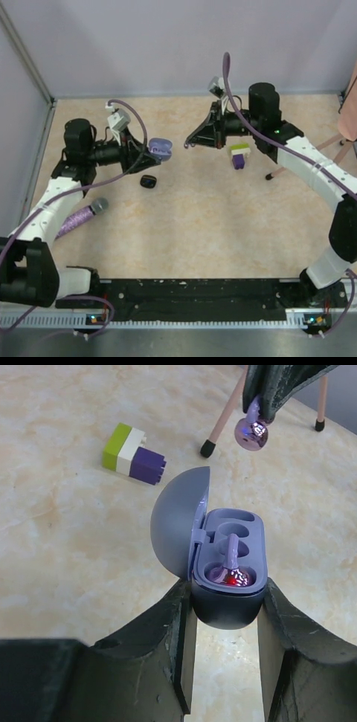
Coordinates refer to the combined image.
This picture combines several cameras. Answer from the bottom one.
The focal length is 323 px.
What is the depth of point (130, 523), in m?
0.421
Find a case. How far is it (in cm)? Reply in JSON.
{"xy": [177, 521], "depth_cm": 10.6}
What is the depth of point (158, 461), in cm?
44.9
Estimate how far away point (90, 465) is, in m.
0.446
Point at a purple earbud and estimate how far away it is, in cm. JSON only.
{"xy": [252, 432], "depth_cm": 16.4}
